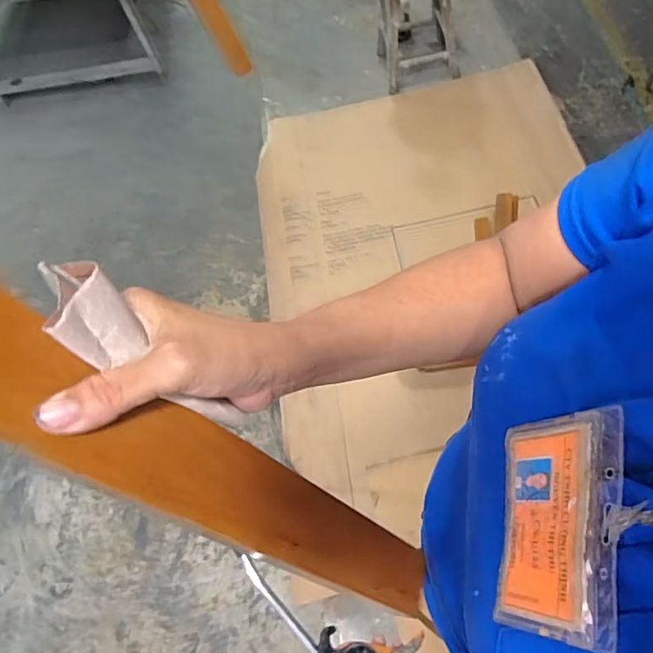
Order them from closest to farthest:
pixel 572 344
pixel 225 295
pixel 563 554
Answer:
pixel 563 554 → pixel 572 344 → pixel 225 295

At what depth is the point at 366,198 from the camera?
76.50 inches

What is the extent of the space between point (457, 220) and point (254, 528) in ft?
5.583

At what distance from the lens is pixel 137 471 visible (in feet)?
0.831

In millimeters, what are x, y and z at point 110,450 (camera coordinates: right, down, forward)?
(-94, 56, 248)

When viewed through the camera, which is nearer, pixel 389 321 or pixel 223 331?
pixel 223 331

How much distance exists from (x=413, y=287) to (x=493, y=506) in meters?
0.144

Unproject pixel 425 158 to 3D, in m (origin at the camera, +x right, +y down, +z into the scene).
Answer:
(0.381, -0.618, 1.970)

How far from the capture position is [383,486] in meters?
1.332

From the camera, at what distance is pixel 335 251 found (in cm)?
183.6

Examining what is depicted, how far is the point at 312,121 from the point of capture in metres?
2.177

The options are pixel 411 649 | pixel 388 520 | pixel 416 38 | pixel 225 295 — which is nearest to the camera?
pixel 411 649

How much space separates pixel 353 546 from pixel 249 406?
123mm

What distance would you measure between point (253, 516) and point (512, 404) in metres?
0.157

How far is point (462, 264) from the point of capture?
14.10 inches

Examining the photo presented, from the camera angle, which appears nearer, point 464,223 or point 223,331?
point 223,331

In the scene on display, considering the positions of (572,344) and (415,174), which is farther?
(415,174)

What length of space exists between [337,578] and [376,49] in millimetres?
2451

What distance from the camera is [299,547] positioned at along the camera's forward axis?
0.305 meters

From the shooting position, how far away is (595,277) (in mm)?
259

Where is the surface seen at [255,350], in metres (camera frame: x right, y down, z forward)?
(-0.033, 0.012, 0.271)

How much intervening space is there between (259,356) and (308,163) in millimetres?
1897

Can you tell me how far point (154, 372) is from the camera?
9.49 inches
